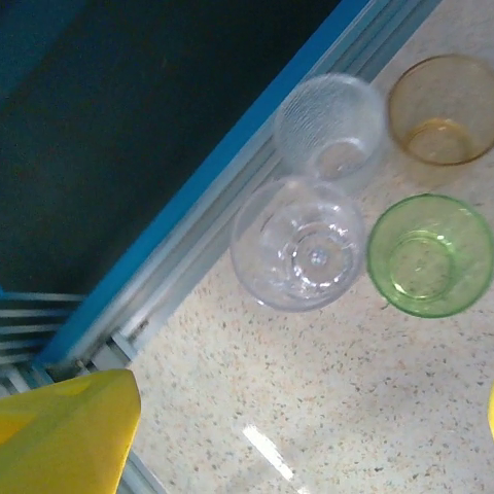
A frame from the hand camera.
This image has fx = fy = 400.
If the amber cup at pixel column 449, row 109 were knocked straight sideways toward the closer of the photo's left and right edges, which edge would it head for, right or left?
right
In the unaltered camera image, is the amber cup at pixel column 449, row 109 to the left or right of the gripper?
right
